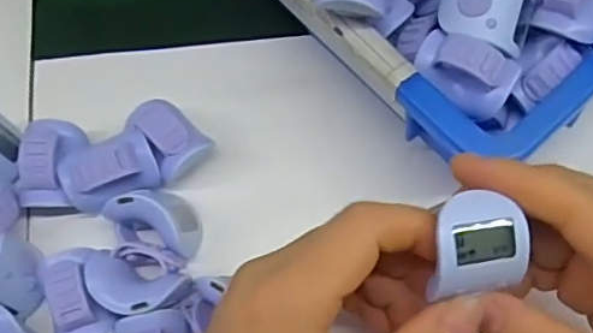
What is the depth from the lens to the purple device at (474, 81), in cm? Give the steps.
Edges: (422, 43), (508, 98)
True size across the view ≈ 4.2 cm
Size in pixels = √((508 - 422)² + (98 - 43)²) = 102 px
Focal length ≈ 670 px
Depth = focal length × true size / size in pixels = 670 × 4.2 / 102 = 27.6 cm
